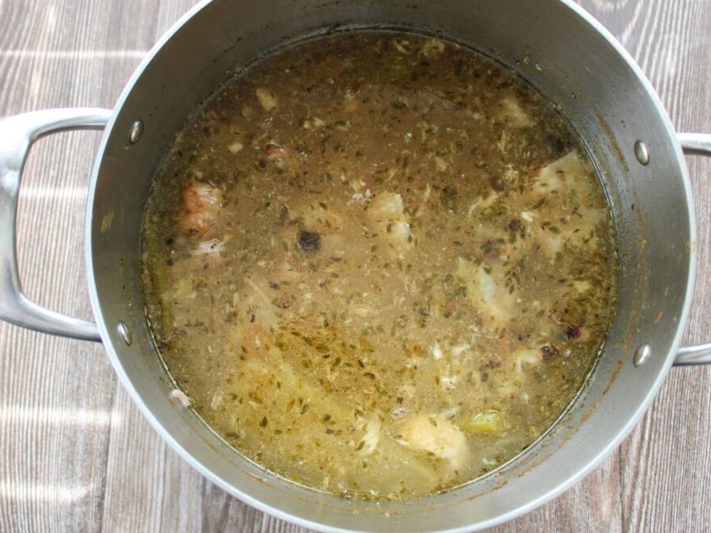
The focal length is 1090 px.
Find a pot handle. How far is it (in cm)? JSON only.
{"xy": [5, 215], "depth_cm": 49.6}
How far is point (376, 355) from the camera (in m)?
0.587
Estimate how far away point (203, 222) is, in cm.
59.9
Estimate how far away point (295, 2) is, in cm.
59.5
